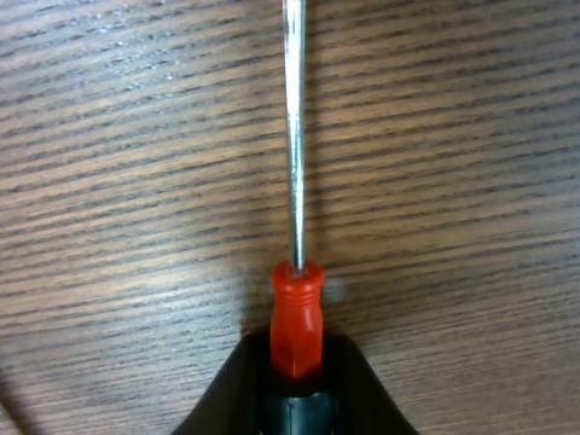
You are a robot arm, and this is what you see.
Who's closer to the camera, the spot at (42, 361) or the spot at (563, 18)? spot at (563, 18)
Camera distance of the spot at (561, 47)? (Unit: cm) 6.4
How far does the camera sit from the spot at (40, 116)? (Unit: cm) 7.2
distance camera the spot at (353, 34)
(Unit: cm) 6.4
